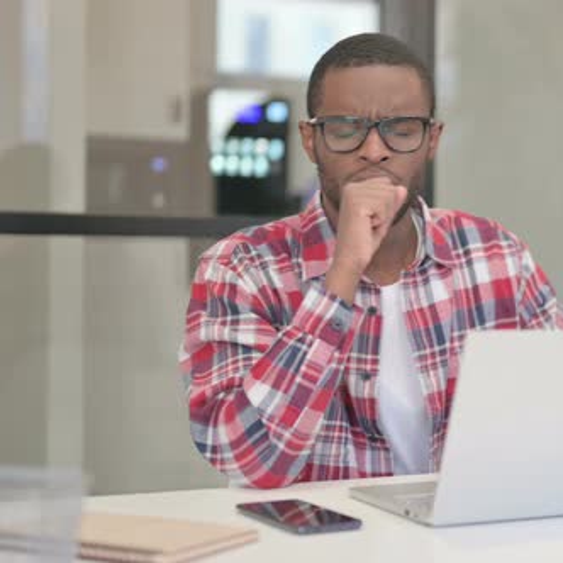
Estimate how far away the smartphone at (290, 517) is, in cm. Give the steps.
Opposite edges: (237, 504), (360, 528)
True size across the view ≈ 10.7 cm
Apparent size = sqrt((360 - 237)^2 + (528 - 504)^2) = 125 px
Focal length ≈ 2650 px
Depth = focal length * true size / apparent size = 2650 * 10.7 / 125 = 226.8 cm
